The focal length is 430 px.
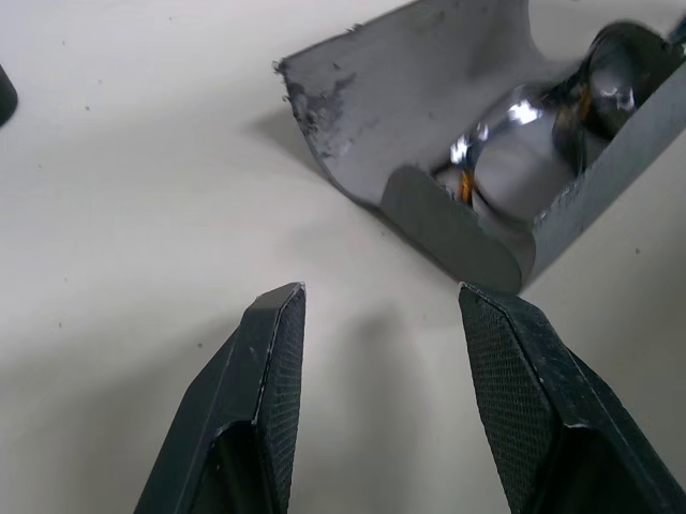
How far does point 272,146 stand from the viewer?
0.572ft

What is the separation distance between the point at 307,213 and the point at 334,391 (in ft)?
0.220

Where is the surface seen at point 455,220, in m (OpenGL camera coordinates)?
(0.035, 0.012, -0.132)

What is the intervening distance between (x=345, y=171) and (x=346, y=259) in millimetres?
42

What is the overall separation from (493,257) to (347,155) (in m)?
0.075

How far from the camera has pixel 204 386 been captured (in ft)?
0.218

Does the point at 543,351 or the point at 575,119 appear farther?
the point at 575,119

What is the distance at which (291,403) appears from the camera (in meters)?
0.088

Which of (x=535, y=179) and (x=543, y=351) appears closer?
(x=543, y=351)

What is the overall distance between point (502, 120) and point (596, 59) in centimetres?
5.2

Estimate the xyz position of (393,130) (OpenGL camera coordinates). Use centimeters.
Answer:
(2.2, 5.6, -18.2)

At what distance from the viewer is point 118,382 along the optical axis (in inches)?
4.52

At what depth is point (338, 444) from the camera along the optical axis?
106 mm

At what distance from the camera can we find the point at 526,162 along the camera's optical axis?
0.175m

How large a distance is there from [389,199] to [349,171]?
0.025m

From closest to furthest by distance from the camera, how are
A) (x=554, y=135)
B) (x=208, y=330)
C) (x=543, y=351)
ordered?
(x=543, y=351), (x=208, y=330), (x=554, y=135)

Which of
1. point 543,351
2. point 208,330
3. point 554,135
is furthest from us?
point 554,135

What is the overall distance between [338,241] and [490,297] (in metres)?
0.069

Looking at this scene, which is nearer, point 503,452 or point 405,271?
point 503,452

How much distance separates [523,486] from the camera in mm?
68

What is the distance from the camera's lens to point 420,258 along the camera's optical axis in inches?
5.70

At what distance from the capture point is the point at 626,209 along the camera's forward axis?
16.0 centimetres

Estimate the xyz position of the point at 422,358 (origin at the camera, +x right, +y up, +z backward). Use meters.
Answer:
(0.023, -0.029, -0.122)
